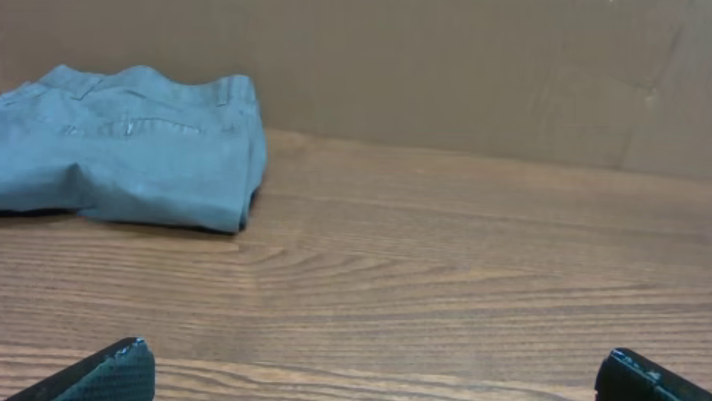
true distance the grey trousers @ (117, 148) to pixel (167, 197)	8.8 cm
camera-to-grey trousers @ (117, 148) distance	42.9 cm
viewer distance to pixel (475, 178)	55.3 cm
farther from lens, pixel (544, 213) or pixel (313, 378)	Pixel (544, 213)
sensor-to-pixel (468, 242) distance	43.6 cm
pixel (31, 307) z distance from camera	31.7 cm
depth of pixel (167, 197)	38.4 cm
